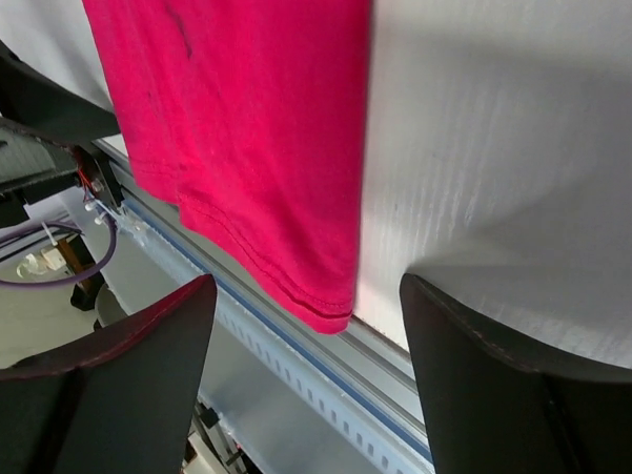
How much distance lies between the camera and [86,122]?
27.7 centimetres

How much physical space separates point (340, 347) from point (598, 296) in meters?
0.133

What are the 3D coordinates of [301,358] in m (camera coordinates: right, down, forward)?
(-0.010, 0.077, 0.258)

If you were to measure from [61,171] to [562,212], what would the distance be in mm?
243

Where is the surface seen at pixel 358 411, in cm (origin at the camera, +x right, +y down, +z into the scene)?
(2.5, 10.3, 24.0)

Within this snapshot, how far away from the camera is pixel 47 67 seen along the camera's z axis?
0.336 meters

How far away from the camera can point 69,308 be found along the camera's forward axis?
11.427ft

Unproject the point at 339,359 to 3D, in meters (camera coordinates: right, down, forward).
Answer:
(0.013, 0.068, 0.226)

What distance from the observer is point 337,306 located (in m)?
0.182

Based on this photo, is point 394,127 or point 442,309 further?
point 394,127

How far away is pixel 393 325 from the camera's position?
0.177m

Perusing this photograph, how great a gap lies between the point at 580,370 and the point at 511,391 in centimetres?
1.1

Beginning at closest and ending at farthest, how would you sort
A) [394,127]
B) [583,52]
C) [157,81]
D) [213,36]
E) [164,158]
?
[583,52]
[394,127]
[213,36]
[157,81]
[164,158]

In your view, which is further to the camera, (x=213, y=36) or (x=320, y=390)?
(x=320, y=390)

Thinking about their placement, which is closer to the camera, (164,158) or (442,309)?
(442,309)

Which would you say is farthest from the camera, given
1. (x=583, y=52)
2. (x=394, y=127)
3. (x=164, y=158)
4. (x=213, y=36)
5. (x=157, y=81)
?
(x=164, y=158)

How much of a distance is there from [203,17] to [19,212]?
0.349m

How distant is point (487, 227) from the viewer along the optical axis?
123 mm

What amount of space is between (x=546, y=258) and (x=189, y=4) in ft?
0.492

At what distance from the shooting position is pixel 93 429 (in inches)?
2.60

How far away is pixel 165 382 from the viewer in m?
0.098

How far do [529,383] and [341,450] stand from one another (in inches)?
10.64

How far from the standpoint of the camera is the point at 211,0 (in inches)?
5.57
